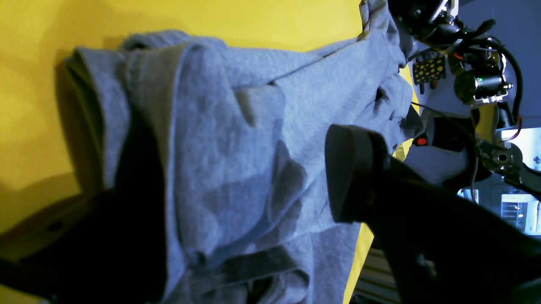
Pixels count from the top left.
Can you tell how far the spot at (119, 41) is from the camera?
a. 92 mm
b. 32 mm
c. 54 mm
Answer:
a. 92 mm
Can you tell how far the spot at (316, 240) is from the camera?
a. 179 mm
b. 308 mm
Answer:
a. 179 mm
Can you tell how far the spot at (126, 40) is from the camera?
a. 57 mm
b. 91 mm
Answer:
b. 91 mm
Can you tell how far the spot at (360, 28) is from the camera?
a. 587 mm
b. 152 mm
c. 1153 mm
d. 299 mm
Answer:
d. 299 mm
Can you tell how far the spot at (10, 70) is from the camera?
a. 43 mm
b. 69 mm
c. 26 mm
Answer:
b. 69 mm
